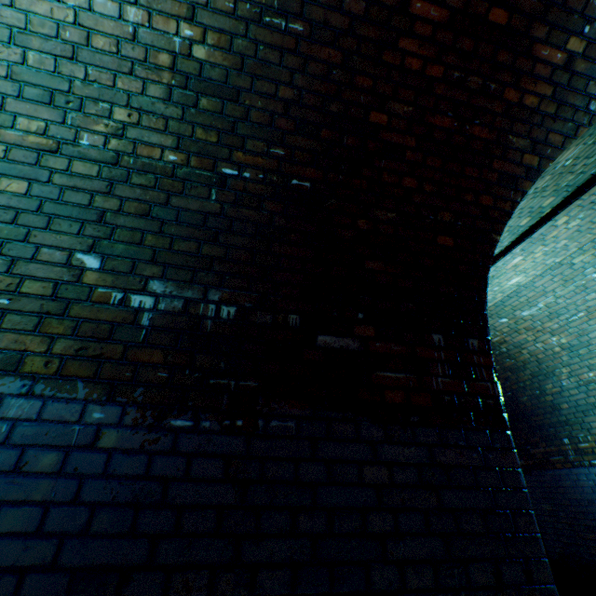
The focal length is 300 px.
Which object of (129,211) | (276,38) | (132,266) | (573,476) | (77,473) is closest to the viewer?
(77,473)

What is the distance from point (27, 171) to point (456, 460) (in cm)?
279

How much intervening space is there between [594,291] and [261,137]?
5.38 m

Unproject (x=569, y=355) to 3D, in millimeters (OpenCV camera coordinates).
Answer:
(4697, 991, 5156)

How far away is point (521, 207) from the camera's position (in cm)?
333

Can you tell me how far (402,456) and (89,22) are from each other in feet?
9.62

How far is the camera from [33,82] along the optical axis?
169 cm

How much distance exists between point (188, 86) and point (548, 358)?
22.4 ft

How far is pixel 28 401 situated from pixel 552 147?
363 cm

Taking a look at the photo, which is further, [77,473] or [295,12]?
[295,12]

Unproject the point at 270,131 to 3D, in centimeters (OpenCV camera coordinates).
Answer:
(-18, -108, 194)

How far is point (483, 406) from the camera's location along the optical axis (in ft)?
5.70

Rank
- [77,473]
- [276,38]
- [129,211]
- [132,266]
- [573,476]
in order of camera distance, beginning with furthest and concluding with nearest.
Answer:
[573,476], [276,38], [129,211], [132,266], [77,473]

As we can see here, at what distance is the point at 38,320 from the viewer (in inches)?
55.2

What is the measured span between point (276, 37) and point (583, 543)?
26.9ft

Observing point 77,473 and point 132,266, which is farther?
point 132,266

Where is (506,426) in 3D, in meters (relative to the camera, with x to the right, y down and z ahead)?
(1.19, 0.74, 1.71)

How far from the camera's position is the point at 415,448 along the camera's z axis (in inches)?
60.2

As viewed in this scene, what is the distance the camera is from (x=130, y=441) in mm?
1263

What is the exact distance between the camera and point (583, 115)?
226cm

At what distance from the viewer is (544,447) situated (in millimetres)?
5773

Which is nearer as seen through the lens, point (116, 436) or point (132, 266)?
point (116, 436)

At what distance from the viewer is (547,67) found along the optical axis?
2.10m
